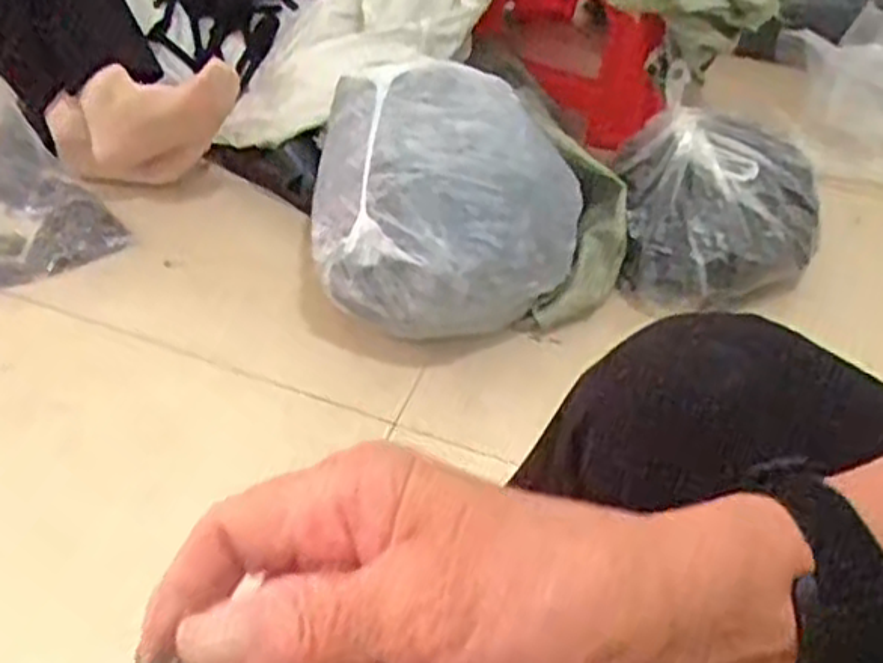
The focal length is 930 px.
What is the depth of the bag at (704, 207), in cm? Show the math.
Edges: (627, 207), (819, 207)
Real size: about 21.7 cm
Size in pixels = 819 - 627 = 192 px
Distance = focal length * real size / size in pixels = 930 * 21.7 / 192 = 105.1 cm
